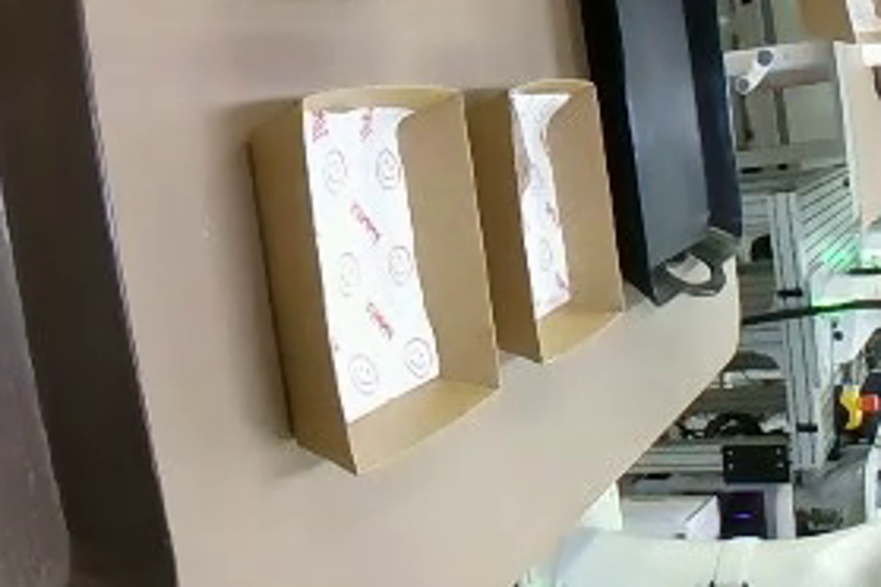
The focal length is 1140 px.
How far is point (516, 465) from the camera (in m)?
0.612
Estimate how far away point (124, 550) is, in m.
0.329
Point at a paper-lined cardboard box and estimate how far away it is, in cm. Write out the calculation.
Location: (585, 295)
Edge pixels: (529, 84), (565, 347)
Apparent span = √((565 - 529)² + (347 - 84)²) = 265 px
Actual span ≈ 14.9 cm
Distance = focal length · actual span / apparent span = 1140 · 14.9 / 265 = 64.1 cm
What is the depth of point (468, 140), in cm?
54.9
